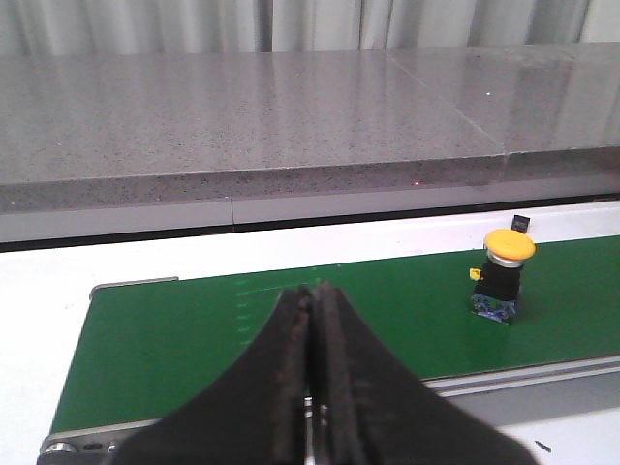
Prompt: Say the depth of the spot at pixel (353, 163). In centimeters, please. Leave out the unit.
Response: 61.7

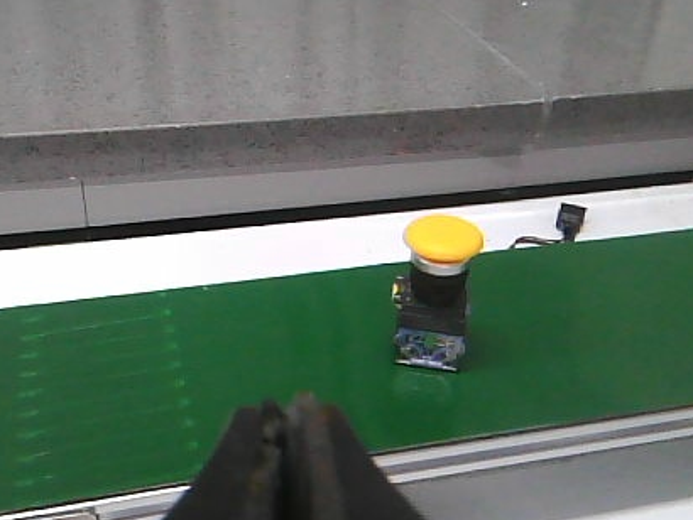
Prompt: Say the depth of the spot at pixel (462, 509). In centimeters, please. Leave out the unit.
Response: 44.7

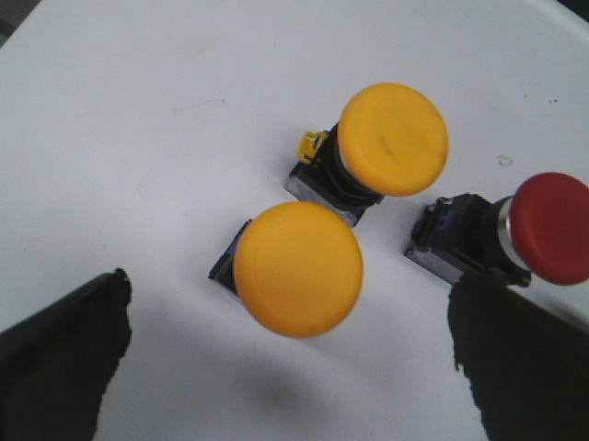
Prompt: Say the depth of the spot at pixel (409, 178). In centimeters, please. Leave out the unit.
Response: 14.4

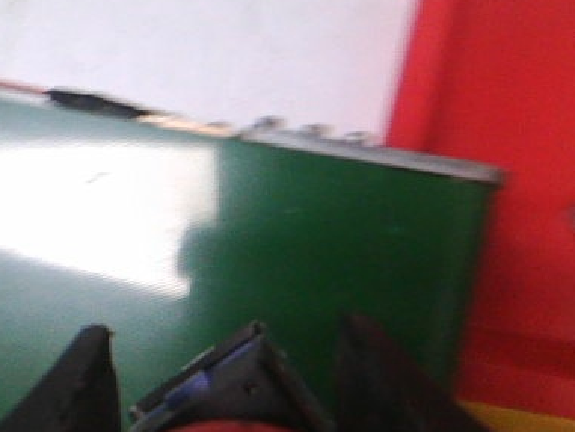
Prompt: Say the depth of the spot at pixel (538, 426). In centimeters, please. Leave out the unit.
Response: 27.4

